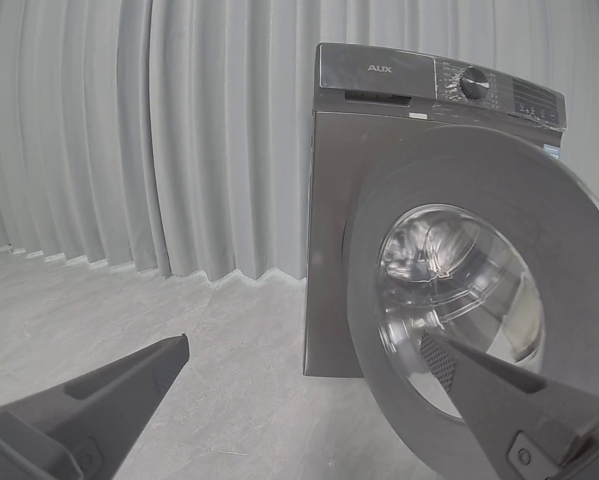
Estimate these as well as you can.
Quick one: depth of point [196, 66], in cm?
74.7
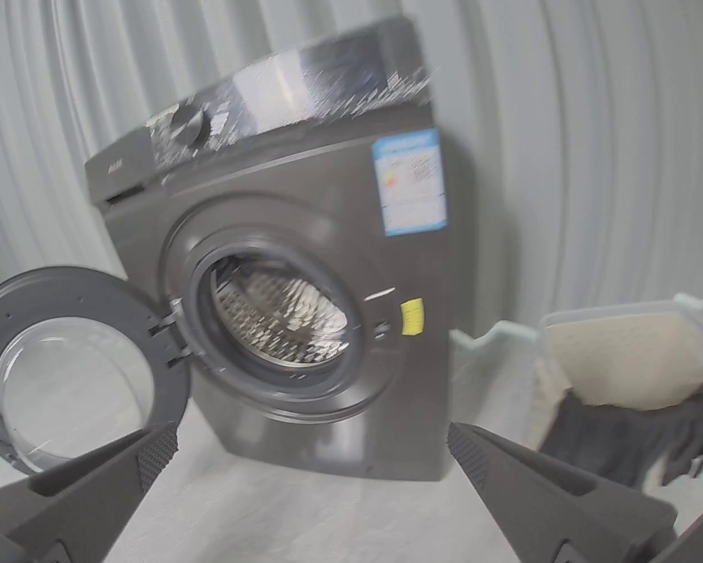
Quick one: depth of point [421, 277], in cm?
37.5
